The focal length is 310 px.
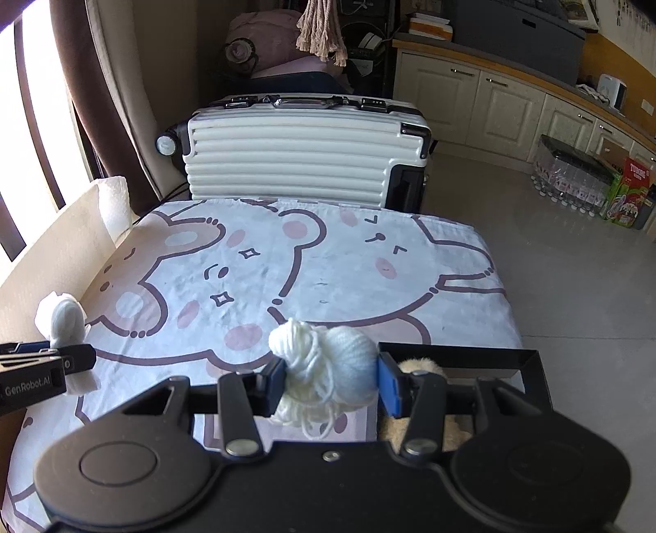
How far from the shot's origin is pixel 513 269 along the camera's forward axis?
29.50 inches

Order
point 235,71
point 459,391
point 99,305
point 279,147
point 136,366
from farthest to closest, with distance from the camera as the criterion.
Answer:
point 235,71 > point 279,147 > point 99,305 > point 136,366 > point 459,391

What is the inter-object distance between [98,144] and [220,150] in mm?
273

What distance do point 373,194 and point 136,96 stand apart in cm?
50.9

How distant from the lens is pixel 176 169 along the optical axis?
58.4cm

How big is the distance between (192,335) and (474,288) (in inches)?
16.59

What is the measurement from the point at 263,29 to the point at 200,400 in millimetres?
827

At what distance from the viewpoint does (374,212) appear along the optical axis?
1.818ft

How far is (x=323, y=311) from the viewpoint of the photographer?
0.41 meters

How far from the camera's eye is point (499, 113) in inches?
42.16

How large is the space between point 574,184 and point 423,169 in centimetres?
103.1

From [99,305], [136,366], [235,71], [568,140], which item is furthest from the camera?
[568,140]

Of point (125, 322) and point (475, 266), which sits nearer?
point (125, 322)

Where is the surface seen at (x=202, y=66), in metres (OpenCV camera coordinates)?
(-0.355, -0.588, 0.612)

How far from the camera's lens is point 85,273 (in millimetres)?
421

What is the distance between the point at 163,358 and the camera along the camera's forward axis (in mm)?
340

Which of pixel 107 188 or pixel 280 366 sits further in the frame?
pixel 107 188

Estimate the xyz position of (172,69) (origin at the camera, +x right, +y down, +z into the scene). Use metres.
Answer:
(-0.383, -0.507, 0.514)

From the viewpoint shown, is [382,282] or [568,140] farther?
[568,140]

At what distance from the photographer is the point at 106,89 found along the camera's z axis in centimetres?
35.4

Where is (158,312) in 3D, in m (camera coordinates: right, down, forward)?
(-0.255, 0.042, 0.391)

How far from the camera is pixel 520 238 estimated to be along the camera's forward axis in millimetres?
857

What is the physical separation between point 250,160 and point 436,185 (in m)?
0.77
